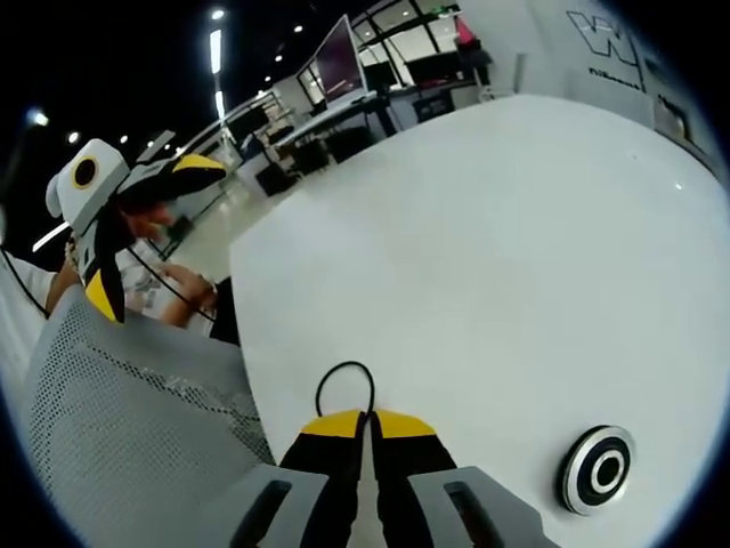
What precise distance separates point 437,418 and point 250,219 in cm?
345.8

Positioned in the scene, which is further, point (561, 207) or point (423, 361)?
point (561, 207)

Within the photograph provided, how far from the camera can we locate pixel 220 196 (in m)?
4.33

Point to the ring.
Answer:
(345,389)

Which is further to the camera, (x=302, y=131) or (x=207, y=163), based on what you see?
(x=302, y=131)

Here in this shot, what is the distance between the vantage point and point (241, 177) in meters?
3.05

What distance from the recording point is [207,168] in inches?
4.70

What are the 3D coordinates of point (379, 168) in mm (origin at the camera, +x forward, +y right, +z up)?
(350, 18, 196)

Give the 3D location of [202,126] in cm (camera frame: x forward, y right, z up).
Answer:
(342.6, -366.0, 364.4)

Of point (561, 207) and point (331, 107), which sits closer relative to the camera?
point (561, 207)

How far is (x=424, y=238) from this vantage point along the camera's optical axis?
0.20m

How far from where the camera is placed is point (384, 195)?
0.28m

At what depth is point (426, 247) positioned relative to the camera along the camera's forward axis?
0.625ft

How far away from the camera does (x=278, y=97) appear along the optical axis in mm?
3641

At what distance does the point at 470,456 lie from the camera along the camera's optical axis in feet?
0.29

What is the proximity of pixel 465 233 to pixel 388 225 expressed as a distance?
79 mm

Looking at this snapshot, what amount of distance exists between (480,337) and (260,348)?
0.560 ft

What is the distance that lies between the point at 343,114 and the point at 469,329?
0.56 m
